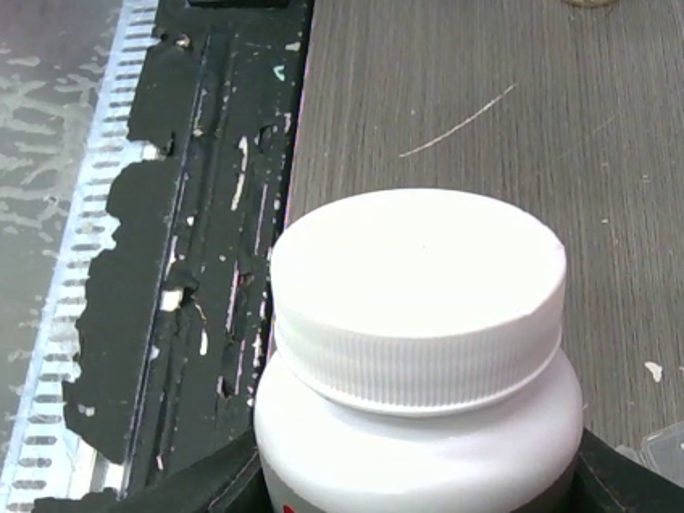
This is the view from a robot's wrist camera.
The breadth of the cap at pixel (418, 299) is about 0.037 m.
The distance between the camera and the white pill bottle at pixel (418, 397) comes out to 0.079 m.
